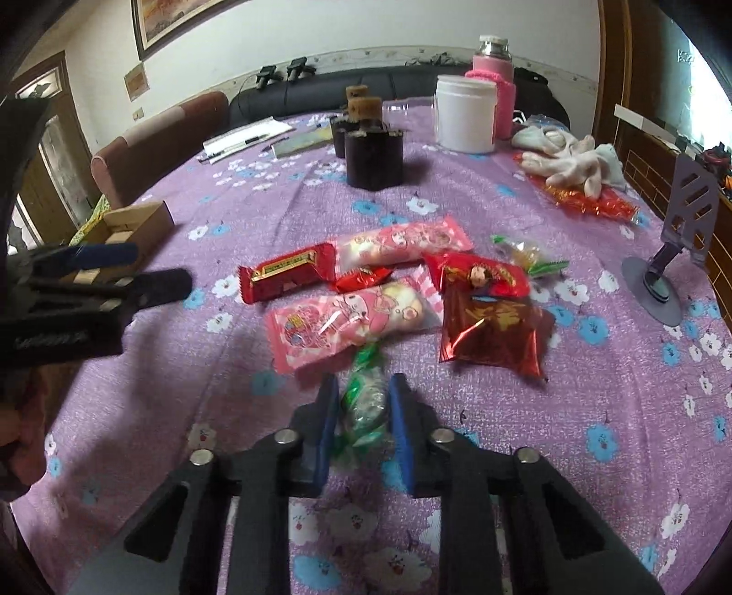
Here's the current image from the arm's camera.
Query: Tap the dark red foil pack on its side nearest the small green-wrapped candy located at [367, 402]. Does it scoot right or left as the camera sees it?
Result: right
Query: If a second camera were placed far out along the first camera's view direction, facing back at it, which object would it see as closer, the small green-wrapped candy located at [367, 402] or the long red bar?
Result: the long red bar
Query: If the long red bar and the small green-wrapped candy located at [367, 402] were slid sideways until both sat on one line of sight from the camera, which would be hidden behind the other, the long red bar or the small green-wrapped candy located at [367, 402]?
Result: the long red bar
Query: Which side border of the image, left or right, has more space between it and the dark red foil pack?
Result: left
